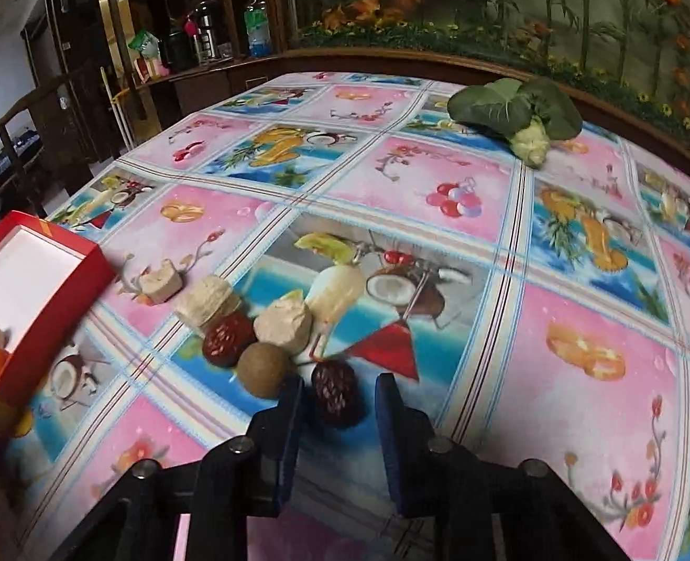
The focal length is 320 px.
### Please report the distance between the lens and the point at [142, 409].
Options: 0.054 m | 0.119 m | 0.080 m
0.119 m

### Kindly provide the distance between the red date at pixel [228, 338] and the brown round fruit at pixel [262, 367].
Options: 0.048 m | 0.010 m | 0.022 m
0.022 m

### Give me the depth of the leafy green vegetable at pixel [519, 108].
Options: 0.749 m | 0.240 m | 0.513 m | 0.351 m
0.240 m

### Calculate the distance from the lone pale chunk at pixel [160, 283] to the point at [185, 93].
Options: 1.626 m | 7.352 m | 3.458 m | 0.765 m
1.626 m

